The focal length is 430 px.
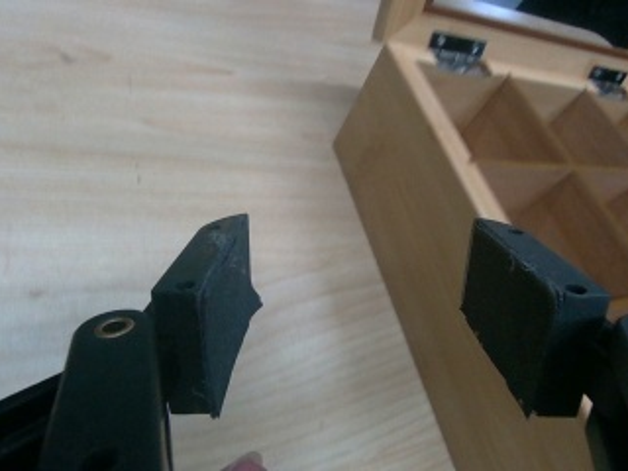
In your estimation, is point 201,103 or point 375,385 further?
point 201,103

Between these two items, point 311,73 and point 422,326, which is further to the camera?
point 311,73

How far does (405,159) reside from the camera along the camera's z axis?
200mm

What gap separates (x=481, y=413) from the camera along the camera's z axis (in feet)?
0.539

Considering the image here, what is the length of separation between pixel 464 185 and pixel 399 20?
0.098 meters

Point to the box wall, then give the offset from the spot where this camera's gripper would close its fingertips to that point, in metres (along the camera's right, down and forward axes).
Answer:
(415, 226), offset (0.036, -0.012, 0.083)

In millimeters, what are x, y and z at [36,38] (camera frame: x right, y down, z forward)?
(-153, -108, 235)

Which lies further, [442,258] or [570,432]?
[442,258]

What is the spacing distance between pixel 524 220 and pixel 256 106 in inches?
6.70

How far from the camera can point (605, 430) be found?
66 mm

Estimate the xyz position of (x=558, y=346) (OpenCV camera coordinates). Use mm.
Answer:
(42, 19, 73)

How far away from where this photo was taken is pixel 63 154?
7.90 inches

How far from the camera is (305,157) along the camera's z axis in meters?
0.253

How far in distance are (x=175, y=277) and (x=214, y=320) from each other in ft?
0.035

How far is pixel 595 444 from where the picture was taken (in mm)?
67

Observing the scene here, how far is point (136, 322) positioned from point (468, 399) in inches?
5.76

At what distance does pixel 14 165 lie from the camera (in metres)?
0.189

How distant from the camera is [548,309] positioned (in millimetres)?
73
